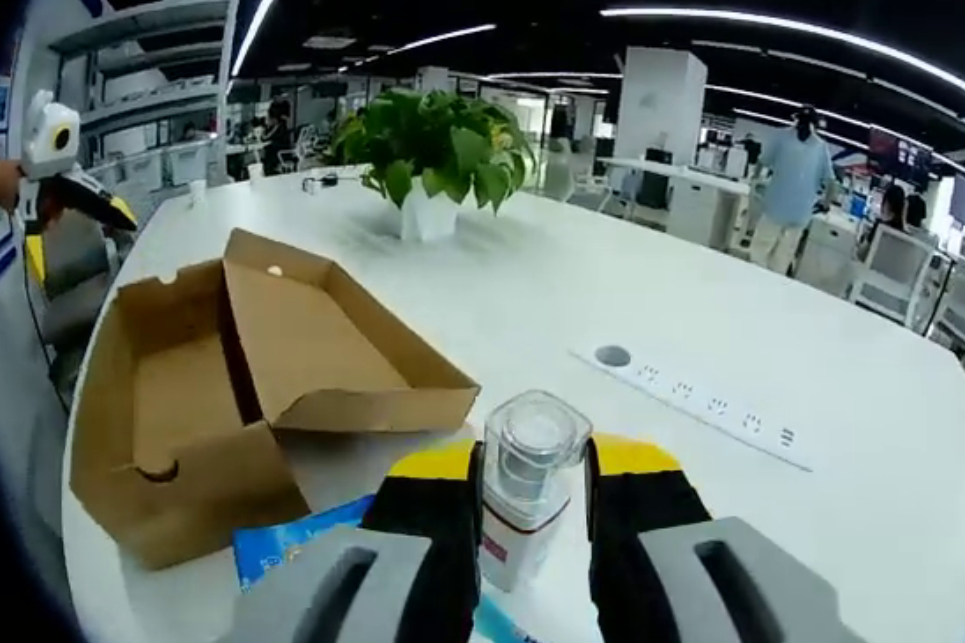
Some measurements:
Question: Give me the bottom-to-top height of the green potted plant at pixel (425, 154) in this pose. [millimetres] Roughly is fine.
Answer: 251 millimetres

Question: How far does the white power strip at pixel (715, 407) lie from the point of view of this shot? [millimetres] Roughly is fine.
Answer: 320 millimetres

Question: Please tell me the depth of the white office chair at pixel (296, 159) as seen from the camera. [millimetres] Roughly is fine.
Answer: 4563 millimetres

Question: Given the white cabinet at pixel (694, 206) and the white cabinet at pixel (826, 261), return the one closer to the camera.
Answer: the white cabinet at pixel (826, 261)

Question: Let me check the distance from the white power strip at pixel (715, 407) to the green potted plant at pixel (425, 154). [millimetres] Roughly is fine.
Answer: 547 millimetres

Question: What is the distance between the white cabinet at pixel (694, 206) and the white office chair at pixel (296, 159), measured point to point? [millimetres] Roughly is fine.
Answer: 5319 millimetres

